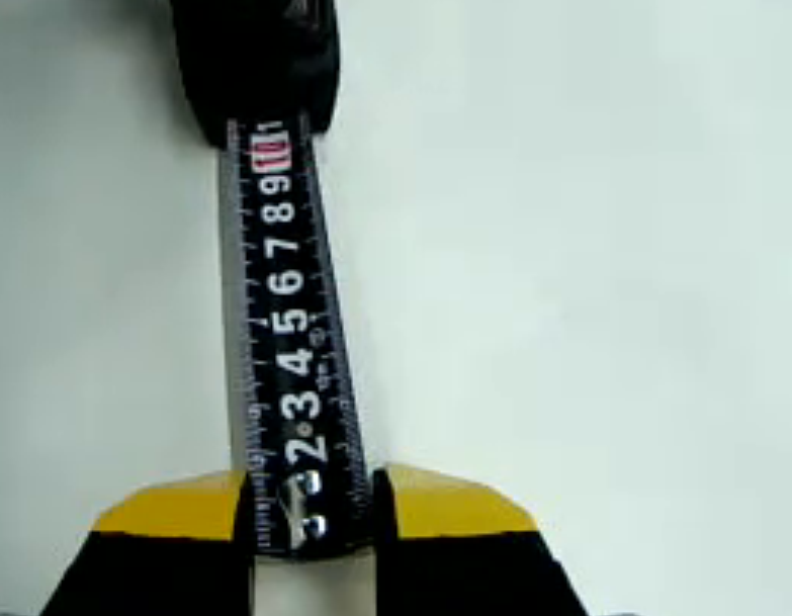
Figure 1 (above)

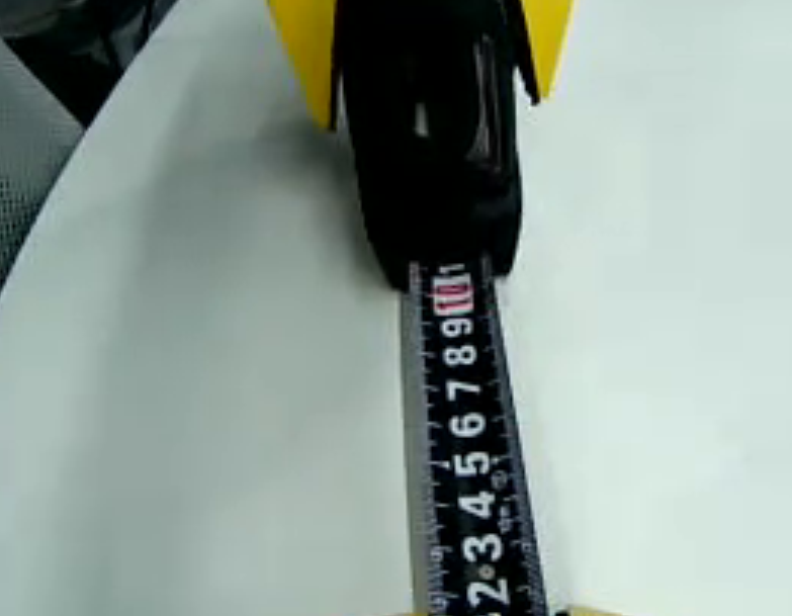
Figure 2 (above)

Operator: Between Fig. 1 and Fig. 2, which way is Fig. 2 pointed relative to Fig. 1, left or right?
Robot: Left
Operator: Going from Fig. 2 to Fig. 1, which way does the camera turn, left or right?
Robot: Right
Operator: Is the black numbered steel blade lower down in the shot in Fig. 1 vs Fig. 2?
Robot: No
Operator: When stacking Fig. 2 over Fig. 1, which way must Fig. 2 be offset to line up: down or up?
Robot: Up
